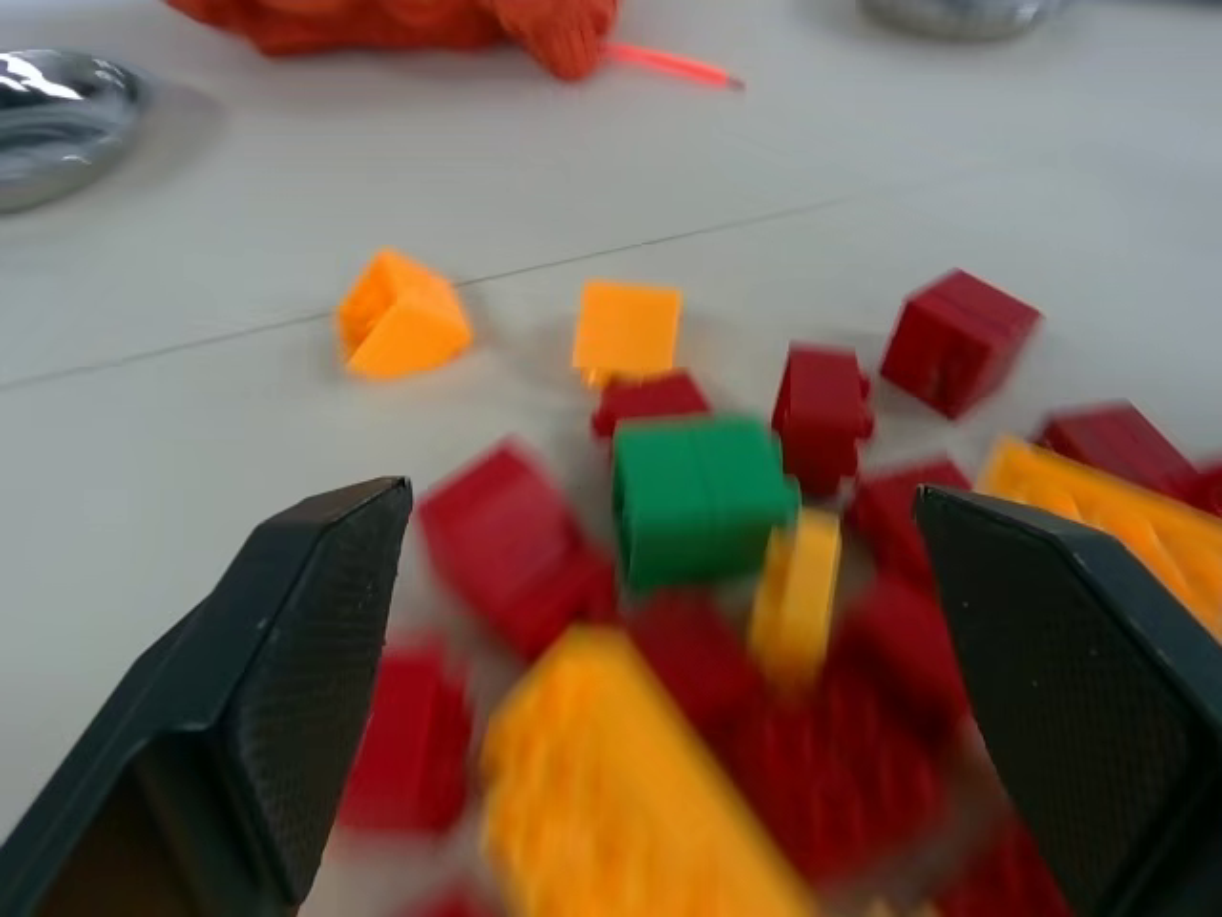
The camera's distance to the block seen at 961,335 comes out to 22.4cm.
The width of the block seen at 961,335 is 3.8cm.
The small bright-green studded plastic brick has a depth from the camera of 18.3cm.
